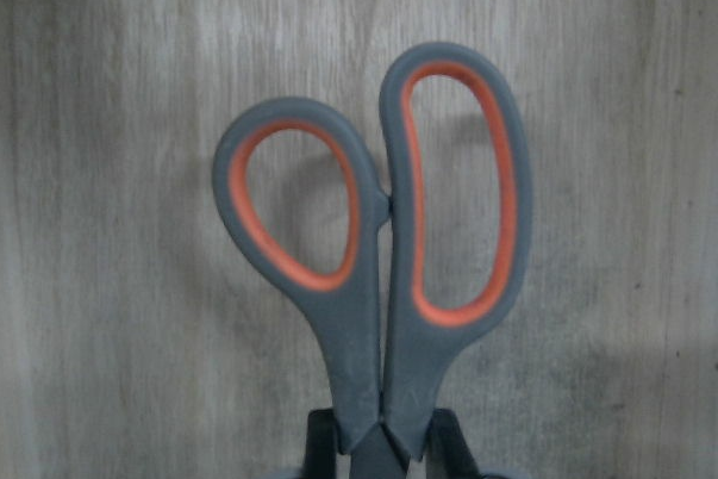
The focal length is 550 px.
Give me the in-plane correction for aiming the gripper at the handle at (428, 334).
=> right 1.0 cm / up 3.9 cm
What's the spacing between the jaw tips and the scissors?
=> about 2.7 cm
